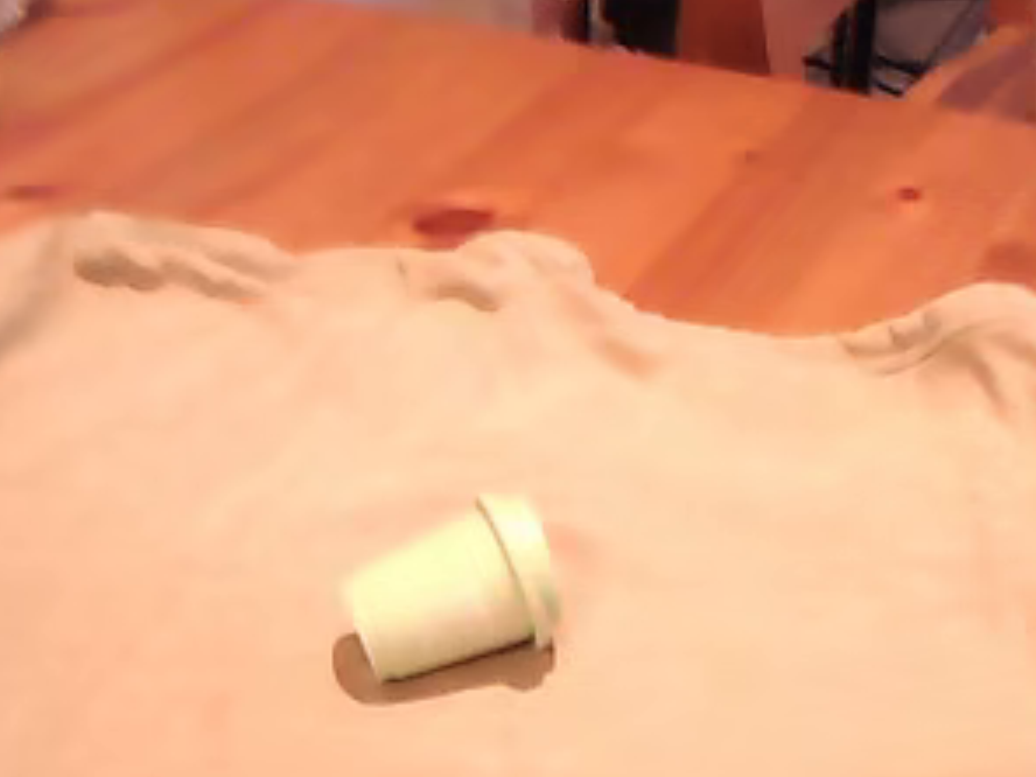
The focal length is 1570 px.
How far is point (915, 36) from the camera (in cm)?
136.9
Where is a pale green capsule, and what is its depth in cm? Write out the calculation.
Position in the image: (453, 589)
Edge pixels: (349, 611), (549, 562)
Size in pixels = sqrt((549 - 349)**2 + (611 - 562)**2) = 206 px
Actual size ~ 4.3 cm
Distance = focal length * actual size / size in pixels = 1570 * 4.3 / 206 = 32.8 cm
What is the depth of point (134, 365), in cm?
43.3
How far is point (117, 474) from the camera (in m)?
0.397
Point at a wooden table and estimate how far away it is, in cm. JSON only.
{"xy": [929, 159], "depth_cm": 54.3}
